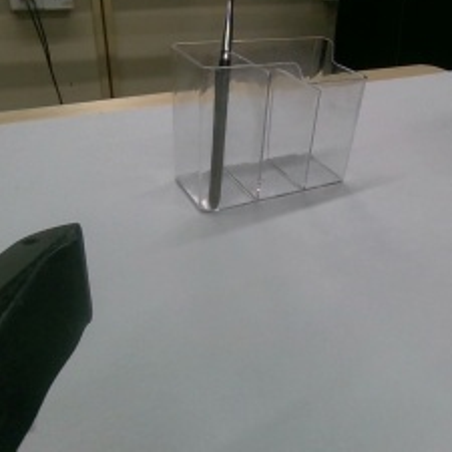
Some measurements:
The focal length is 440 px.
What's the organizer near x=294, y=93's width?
That'd be about 132 millimeters.
